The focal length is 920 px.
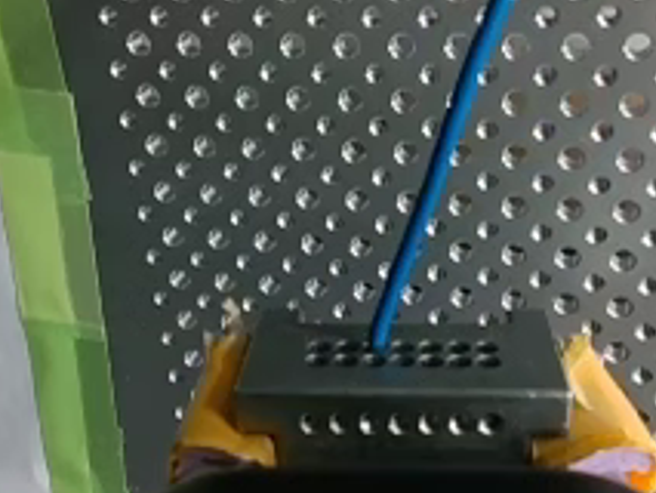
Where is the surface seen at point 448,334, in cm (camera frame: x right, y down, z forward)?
(1.6, 1.2, 12.3)

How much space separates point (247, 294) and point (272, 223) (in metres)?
0.036

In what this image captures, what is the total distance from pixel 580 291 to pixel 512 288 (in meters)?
0.026

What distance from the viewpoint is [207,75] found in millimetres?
349

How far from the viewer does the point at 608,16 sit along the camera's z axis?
0.304m

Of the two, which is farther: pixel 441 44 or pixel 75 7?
pixel 75 7

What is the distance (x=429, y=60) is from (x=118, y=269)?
6.50 inches

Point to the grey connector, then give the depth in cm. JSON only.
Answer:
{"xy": [404, 371], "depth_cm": 11.6}

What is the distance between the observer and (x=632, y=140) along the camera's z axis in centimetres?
31.6

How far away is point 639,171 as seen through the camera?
0.321 m

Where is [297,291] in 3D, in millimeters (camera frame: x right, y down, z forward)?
(-13, 18, 382)

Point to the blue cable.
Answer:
(469, 106)

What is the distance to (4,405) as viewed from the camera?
46.1 cm

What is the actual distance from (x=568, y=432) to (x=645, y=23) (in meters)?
0.221

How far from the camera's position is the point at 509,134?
327mm

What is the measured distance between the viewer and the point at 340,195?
356 millimetres

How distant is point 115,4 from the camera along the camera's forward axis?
34.6cm

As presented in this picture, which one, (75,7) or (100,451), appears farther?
(100,451)

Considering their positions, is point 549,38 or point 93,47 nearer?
point 549,38
